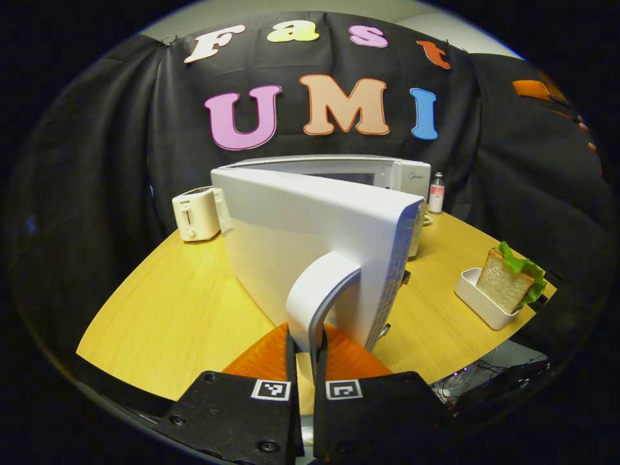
i need the depth for the point at (400, 355)
Give it in meters. Digits only.
0.219
whats closer to the camera the point at (283, 217) or the point at (460, 288)
point at (283, 217)
Tell me the distance from the camera to the point at (207, 221). Give it in meters. Digits only.
0.586
Camera distance of the point at (339, 249)? Give it in meters. Digits only.
0.114
Depth reading at the point at (327, 172)? Give it in meters. Digits only.
0.348
Has the point at (330, 197) got more than 0.2 meters of space between it and the camera?
No.
